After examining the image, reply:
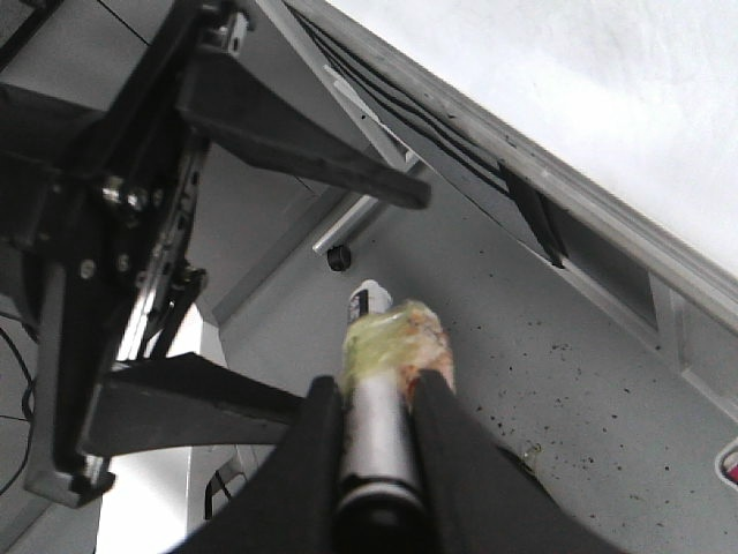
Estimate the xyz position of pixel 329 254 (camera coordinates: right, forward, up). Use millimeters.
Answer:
(-110, 1399, 26)

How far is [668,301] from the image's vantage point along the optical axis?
0.421 meters

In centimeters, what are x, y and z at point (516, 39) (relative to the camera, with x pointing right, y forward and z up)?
(6.9, 27.4, 10.8)

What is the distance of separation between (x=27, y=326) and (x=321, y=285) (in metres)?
1.251

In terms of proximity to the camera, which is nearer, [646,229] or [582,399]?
[646,229]

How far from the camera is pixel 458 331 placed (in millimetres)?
1189

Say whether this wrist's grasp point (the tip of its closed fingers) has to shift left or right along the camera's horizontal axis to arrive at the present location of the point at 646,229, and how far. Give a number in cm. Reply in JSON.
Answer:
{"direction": "right", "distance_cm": 11.7}

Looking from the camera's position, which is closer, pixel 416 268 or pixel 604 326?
pixel 604 326

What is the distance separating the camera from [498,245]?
48.08 inches

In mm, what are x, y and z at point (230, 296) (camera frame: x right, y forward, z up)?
(-377, 1484, -81)

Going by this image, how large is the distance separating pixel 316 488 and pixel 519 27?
0.254m

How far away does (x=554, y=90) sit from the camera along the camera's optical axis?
26.5cm

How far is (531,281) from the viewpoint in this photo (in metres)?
1.155

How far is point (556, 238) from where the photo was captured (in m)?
0.593

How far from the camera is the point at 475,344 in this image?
1.159 meters

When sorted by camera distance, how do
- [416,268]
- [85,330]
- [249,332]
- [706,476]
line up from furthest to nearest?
[249,332]
[416,268]
[706,476]
[85,330]

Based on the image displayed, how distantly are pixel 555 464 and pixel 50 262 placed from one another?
1006mm

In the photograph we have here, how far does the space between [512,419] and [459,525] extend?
1065mm

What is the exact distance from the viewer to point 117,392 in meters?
0.148

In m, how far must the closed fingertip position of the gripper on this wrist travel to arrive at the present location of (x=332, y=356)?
1.213

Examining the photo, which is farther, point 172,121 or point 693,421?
point 693,421

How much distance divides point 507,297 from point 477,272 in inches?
3.52

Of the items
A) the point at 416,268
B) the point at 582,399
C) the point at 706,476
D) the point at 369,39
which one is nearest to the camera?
the point at 369,39

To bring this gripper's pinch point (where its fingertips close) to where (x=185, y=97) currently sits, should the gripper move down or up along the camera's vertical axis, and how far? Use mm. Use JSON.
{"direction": "up", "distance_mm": 78}

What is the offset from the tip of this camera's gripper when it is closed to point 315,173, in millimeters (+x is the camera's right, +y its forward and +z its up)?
(-18, 46, 58)

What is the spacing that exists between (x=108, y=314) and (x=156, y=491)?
15.37 inches

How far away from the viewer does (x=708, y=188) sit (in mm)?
218
